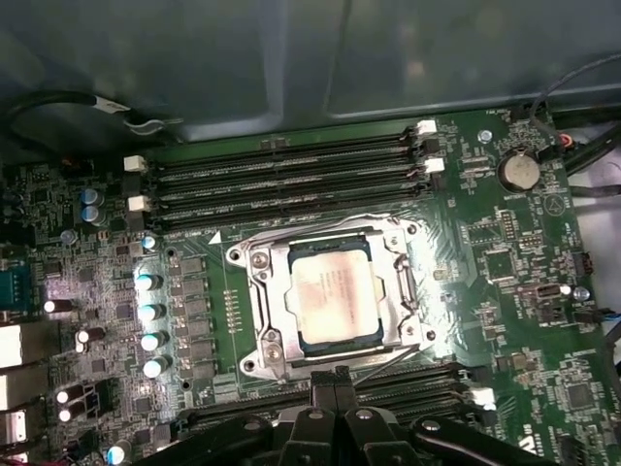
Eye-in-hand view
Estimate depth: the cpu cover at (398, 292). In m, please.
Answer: 0.195 metres
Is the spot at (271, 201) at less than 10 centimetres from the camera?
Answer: no
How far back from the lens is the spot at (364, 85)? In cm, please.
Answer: 17.7 centimetres
